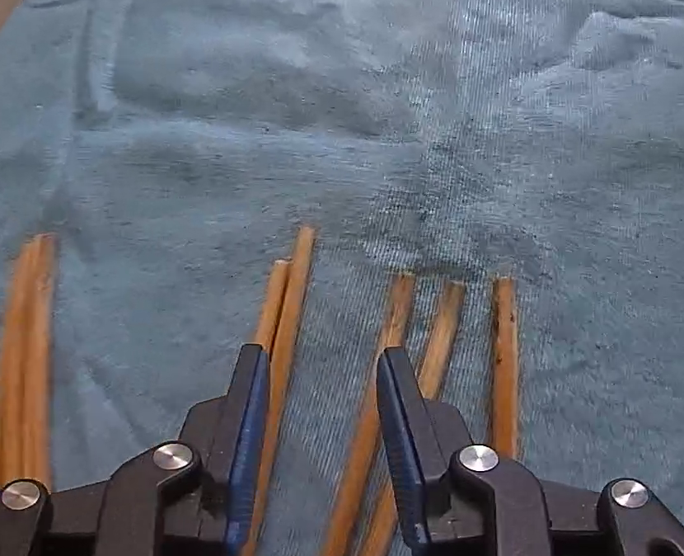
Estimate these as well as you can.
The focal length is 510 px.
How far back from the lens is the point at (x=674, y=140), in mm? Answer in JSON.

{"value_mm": 155}

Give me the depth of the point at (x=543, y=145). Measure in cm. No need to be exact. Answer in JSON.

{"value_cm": 16}

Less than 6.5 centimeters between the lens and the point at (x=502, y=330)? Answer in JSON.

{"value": false}

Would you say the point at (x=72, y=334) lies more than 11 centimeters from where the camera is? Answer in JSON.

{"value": true}

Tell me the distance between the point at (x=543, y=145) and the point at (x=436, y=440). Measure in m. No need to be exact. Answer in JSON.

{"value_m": 0.12}

